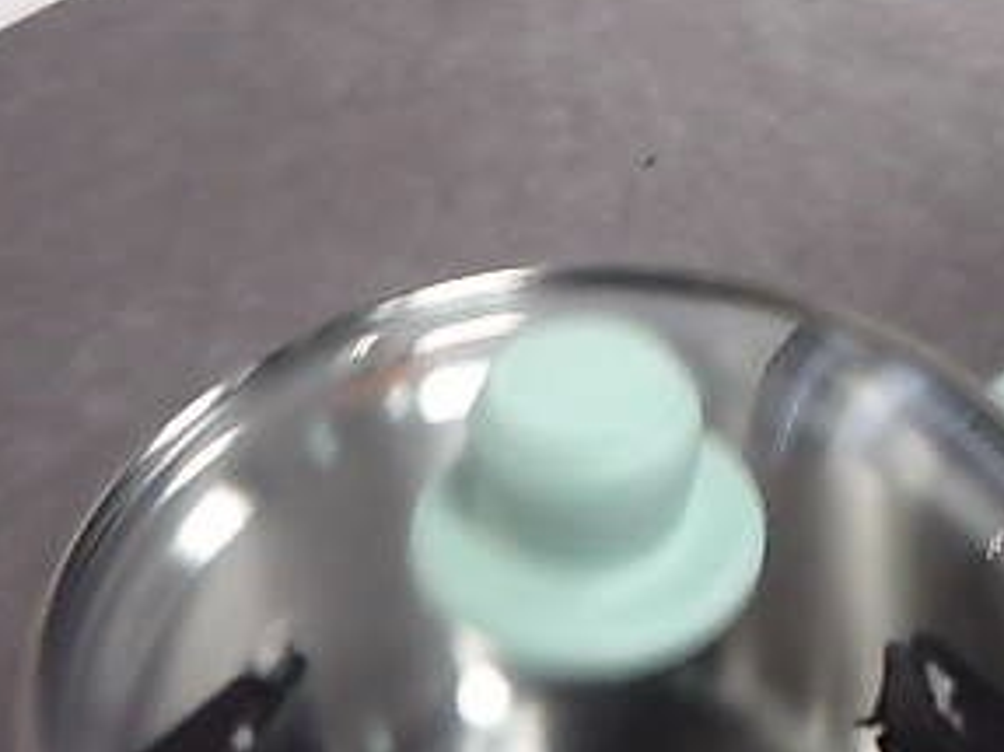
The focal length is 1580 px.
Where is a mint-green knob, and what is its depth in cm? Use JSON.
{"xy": [592, 529], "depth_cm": 20.8}
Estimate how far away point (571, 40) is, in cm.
67.7
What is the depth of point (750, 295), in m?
0.293
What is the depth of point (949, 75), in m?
0.649
